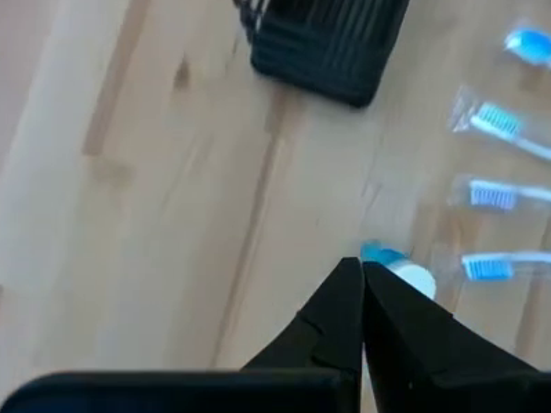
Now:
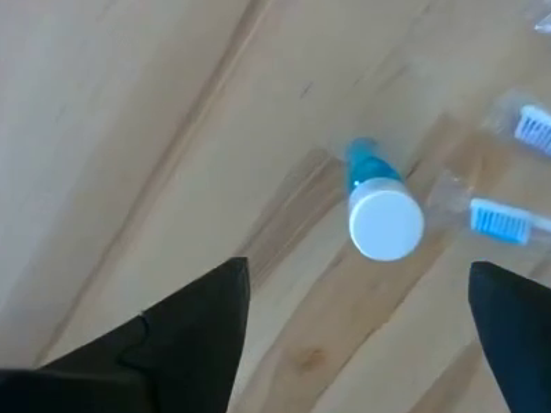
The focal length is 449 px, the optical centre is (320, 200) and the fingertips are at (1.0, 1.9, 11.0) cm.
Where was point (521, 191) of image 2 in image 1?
[494, 239]
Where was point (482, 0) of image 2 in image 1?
[413, 125]
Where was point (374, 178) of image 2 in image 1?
[394, 261]
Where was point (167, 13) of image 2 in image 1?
[207, 201]
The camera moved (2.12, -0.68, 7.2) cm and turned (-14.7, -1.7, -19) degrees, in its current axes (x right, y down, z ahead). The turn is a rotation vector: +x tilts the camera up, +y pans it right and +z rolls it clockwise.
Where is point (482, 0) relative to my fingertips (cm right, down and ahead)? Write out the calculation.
Same point in image 1: (413, 125)
Lens distortion: small
With the camera's turn undone = (413, 125) rotated by (14.7, 1.7, 19) degrees = (475, 41)
Disparity in y = 41 - 0 = 41 px
Pixels from centre = 41 - 200 = -159 px
Depth = (focal length × move down - pixels from centre × move ahead) / disparity = (449 × (-0.68) - (-159) × 7.2) / 41 = (-305.32 - (-1144.8)) / 41 = 839.48 / 41 = 20.5 cm
Right of the camera ≈ 7.5 cm
Down from the camera ≈ -9.2 cm
Offset = (right, down, depth) - fingertips = (7.5, -9.2, 20.5) - (1.0, 1.9, 11.0) = (6.5, -11.1, 9.5) cm
If I closed now, would that point be between the fingertips? no
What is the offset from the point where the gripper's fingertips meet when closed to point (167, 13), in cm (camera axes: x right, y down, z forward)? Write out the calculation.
Same point in image 1: (207, 201)
Lens distortion: small
With the camera's turn undone = (207, 201) rotated by (14.7, 1.7, 19) degrees = (242, 49)
Disparity in x = 242 - 167 = 75 px
Pixels from centre = 242 - 320 = -78 px
Depth = (focal length × move right - pixels from centre × move ahead) / disparity = (449 × 2.12 - (-78) × 7.2) / 75 = (951.88 - (-561.6)) / 75 = 1513.48 / 75 = 20.2 cm
Right of the camera = (x - centre x) × depth / focal length = (167 - 320) × 20.2 / 449 = -6.9 cm
Down from the camera = (y - centre y) × depth / focal length = (13 - 200) × 20.2 / 449 = -8.4 cm
Offset = (right, down, depth) - fingertips = (-6.9, -8.4, 20.2) - (1.0, 1.9, 11.0) = (-7.9, -10.3, 9.2) cm
If I closed now, would that point be between the fingertips? no
